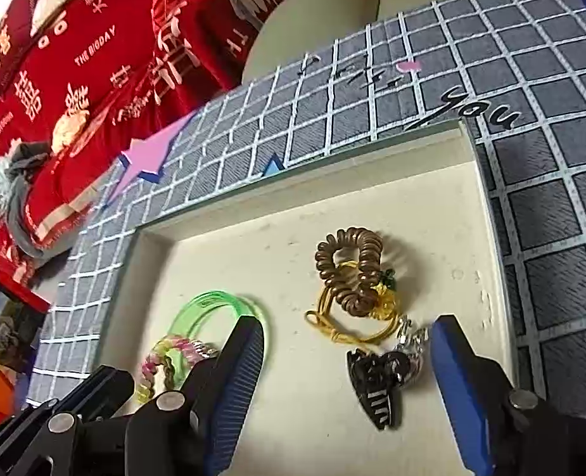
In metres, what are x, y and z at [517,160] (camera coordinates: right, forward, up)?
(0.130, 0.197, 0.045)

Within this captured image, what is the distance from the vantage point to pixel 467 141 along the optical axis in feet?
0.634

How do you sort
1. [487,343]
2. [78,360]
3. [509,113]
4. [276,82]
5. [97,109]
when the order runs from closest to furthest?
[487,343]
[509,113]
[78,360]
[276,82]
[97,109]

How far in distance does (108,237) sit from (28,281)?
79.59 inches

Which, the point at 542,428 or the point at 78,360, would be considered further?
the point at 78,360

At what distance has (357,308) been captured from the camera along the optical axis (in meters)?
0.195

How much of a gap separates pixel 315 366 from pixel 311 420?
1.18 inches

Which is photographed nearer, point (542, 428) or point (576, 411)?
point (542, 428)

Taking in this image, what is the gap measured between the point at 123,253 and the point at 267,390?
28.0 cm

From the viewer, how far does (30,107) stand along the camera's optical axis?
1.748m

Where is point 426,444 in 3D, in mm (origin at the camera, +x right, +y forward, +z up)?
(57, 150, -94)

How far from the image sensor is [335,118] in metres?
0.315

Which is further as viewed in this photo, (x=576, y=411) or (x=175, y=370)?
(x=175, y=370)

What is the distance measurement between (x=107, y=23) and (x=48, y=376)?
1.536 meters

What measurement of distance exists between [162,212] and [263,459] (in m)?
0.284

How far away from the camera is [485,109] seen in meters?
0.230

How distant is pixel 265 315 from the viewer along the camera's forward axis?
0.241 m

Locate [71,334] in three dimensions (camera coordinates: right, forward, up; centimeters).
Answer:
(-26.4, 39.6, -11.3)

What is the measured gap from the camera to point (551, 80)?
21.1 cm

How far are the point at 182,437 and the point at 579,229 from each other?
192mm

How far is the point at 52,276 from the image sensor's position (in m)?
1.911

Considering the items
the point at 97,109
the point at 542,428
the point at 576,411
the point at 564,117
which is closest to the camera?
the point at 542,428

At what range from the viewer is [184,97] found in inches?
34.77
